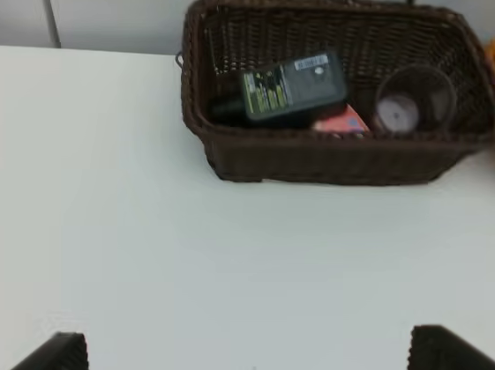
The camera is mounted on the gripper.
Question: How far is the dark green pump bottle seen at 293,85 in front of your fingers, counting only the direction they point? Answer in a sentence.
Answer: It's 43.6cm.

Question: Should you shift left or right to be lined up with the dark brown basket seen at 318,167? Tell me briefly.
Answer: Confirmed: right.

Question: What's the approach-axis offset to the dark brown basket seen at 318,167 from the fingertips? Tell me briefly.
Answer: 39.1cm from the fingertips.

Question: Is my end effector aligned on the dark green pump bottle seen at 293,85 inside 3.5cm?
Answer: no

